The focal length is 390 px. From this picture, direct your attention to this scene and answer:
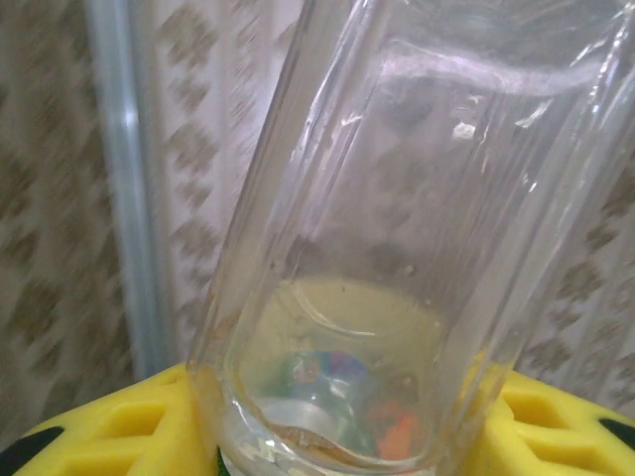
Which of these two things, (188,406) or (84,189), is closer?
(188,406)

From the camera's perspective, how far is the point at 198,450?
63mm

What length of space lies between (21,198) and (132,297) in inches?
9.74

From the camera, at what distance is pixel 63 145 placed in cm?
41.0

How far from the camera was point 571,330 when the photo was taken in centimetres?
59.0

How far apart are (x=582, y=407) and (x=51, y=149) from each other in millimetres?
475

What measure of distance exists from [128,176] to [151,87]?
0.383ft

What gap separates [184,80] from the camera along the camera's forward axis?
48.3cm

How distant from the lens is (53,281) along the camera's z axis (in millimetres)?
418

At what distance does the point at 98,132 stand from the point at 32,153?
107 mm

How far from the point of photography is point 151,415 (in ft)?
0.234

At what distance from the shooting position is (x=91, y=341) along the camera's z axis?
500 mm

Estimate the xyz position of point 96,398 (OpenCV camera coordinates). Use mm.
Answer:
(-307, 219, 524)

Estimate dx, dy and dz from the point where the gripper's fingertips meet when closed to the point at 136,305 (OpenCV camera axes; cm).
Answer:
(-28.2, 6.8, 49.0)

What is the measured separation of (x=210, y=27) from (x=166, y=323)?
17.68 inches

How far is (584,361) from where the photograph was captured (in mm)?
611

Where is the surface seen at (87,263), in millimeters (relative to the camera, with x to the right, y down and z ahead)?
(-287, 30, 473)

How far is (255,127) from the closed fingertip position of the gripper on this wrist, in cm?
45.3

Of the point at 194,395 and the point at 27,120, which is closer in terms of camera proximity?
the point at 194,395

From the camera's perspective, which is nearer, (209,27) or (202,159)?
(209,27)

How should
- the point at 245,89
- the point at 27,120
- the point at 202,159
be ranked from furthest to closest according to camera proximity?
the point at 202,159 → the point at 245,89 → the point at 27,120

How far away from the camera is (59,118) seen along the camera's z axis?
1.309 ft

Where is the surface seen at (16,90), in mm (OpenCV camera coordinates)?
(-274, -133, 345)

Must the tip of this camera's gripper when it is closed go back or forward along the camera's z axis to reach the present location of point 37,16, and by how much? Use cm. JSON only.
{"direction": "forward", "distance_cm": 26.4}

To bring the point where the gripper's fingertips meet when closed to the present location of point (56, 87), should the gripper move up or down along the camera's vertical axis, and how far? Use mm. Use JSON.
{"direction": "up", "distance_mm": 188}

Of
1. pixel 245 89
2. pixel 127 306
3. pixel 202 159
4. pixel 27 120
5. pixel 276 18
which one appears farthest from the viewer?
pixel 127 306

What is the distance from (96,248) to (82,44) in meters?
0.237
